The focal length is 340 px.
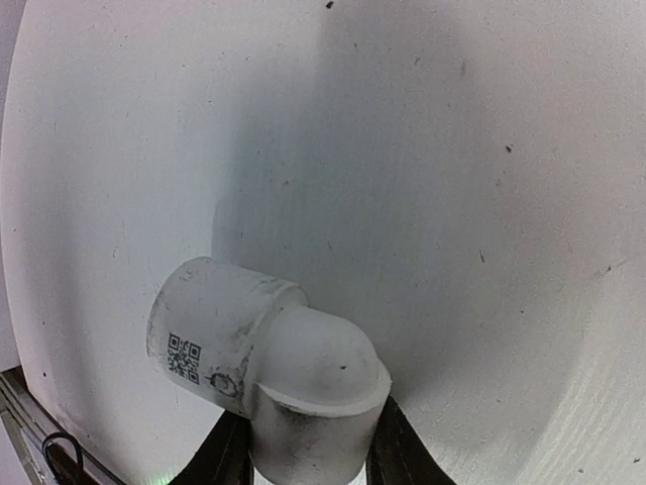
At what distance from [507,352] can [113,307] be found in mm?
158

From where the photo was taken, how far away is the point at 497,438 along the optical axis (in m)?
0.082

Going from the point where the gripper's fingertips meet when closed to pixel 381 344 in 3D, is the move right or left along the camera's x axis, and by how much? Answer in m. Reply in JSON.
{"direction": "right", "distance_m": 0.018}

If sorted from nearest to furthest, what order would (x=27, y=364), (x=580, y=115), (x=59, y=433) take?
(x=580, y=115) → (x=59, y=433) → (x=27, y=364)

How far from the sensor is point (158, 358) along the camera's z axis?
0.075m

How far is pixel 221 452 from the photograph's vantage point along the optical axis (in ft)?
0.209

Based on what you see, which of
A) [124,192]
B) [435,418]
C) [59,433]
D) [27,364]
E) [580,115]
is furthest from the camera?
[27,364]

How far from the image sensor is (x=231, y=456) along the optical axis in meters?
0.065

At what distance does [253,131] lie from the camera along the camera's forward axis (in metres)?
0.099

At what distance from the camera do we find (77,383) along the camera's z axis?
0.573ft

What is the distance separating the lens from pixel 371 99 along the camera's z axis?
0.084 metres

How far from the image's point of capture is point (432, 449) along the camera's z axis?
9.0cm

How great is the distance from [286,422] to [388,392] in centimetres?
2.3

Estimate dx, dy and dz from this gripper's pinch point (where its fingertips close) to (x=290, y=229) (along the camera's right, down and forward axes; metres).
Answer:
(-0.007, -0.054, 0.005)

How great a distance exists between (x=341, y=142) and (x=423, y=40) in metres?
0.036

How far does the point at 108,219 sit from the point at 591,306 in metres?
0.177

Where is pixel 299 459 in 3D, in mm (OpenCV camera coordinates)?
(-3, 49, 65)

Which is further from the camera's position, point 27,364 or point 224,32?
point 27,364

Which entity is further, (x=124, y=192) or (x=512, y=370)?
(x=124, y=192)

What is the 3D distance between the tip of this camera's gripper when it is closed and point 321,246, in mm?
49

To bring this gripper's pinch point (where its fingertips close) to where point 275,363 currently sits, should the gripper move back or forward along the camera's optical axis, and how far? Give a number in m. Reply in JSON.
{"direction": "back", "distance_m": 0.029}

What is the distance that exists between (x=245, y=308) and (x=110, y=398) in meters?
0.155

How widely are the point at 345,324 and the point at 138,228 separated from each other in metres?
0.094

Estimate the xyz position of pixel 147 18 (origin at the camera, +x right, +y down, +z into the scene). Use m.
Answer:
(-0.069, -0.090, 0.111)

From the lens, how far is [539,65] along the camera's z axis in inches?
2.60

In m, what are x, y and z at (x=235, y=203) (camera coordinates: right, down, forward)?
(-0.024, -0.010, 0.104)

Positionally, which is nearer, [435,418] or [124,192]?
[435,418]
